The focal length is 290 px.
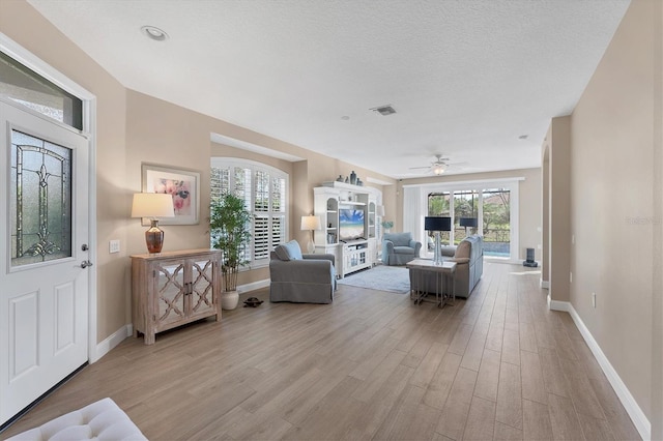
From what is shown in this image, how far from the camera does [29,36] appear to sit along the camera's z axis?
6.68 feet

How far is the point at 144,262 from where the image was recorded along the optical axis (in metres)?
3.05

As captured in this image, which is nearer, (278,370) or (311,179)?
(278,370)

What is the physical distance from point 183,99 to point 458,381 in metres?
4.18

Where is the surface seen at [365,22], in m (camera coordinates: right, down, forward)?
(0.25, -1.46, 2.13)

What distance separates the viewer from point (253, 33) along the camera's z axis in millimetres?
2283

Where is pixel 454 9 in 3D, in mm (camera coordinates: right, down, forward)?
(844, -1450, 1996)

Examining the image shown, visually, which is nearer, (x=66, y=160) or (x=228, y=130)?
(x=66, y=160)

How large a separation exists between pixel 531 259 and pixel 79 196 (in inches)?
375

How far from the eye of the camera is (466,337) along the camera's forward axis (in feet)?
10.6

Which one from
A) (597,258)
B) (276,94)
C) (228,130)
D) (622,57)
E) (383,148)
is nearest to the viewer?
(622,57)

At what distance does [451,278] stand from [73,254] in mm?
4820

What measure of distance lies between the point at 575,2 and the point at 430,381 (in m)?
2.92

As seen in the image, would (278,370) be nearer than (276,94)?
Yes

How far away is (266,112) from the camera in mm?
3957

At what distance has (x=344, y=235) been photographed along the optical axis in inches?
276

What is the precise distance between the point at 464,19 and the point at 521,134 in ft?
11.6

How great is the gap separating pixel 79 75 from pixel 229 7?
63.1 inches

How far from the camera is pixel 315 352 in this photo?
2.89m

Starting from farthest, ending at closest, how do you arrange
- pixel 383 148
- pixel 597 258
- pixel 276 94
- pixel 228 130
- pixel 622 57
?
pixel 383 148 → pixel 228 130 → pixel 276 94 → pixel 597 258 → pixel 622 57

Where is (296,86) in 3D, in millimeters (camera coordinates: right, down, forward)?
(-380, -1471, 3182)

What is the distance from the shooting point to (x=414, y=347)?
3.00m

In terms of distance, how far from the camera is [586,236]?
308 centimetres
